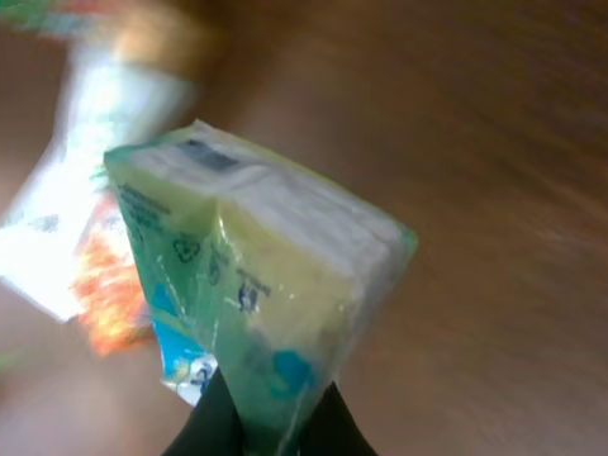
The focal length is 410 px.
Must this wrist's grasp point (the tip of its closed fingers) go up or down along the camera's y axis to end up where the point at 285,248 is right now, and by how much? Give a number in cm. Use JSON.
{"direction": "up", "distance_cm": 3.1}

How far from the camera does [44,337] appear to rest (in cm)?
26.6

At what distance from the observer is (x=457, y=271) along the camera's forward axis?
139 mm

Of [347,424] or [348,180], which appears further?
[348,180]

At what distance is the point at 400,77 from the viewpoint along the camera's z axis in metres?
0.14

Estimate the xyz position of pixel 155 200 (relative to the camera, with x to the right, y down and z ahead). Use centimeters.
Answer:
(-2.7, -0.5, 7.3)

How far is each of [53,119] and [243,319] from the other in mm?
247

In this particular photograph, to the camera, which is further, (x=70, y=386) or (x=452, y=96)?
(x=70, y=386)

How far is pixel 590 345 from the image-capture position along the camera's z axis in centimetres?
12.3

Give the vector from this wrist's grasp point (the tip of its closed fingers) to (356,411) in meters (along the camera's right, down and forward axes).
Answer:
(0.028, 0.035, 0.065)

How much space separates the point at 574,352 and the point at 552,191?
47mm

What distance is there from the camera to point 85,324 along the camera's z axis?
0.795ft

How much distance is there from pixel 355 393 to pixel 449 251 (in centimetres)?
6.5

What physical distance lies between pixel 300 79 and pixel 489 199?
0.269 ft

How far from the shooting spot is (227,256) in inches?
2.63

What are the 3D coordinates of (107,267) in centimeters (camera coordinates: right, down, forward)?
(-9.7, 2.0, 19.5)

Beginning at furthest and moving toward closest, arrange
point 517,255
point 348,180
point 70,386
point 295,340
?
point 70,386
point 348,180
point 517,255
point 295,340

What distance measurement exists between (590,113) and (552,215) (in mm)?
30

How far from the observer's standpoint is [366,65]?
14.9 cm

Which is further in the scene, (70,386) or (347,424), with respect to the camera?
(70,386)

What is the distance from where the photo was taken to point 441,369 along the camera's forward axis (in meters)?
0.14

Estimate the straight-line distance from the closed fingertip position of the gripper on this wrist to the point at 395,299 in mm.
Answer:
69

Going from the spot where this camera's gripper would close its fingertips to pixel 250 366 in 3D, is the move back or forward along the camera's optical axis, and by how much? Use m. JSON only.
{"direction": "back", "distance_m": 0.030}

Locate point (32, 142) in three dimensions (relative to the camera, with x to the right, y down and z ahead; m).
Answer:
(-0.182, -0.057, 0.259)

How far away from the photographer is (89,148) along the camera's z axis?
7.89 inches

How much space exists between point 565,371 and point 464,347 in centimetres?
2.7

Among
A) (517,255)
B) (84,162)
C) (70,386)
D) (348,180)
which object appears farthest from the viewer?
(70,386)
